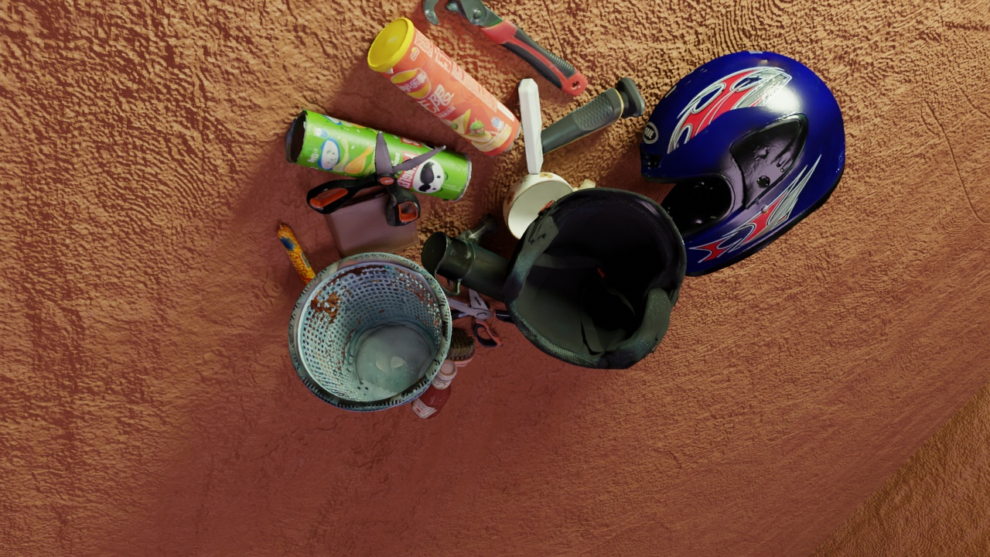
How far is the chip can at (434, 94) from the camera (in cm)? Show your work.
Edges: (379, 31), (509, 148)
Physical size across the view ≈ 22.2 cm
Size in the image = √((509 − 379)² + (148 − 31)²) = 175 px
Focal length ≈ 710 px
Distance from the camera = focal length × physical size / size in the image = 710 × 22.2 / 175 = 90.1 cm
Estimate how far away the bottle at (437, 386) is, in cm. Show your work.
Edges: (456, 366), (417, 416)
Physical size across the view ≈ 11.0 cm
Size in the image = √((456 − 417)² + (416 − 366)²) = 63 px
Distance from the camera = focal length × physical size / size in the image = 710 × 11.0 / 63 = 124.0 cm
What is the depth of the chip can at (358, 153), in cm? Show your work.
Edges: (286, 133), (469, 183)
Physical size across the view ≈ 24.8 cm
Size in the image = √((469 − 286)² + (183 − 133)²) = 190 px
Distance from the camera = focal length × physical size / size in the image = 710 × 24.8 / 190 = 92.7 cm
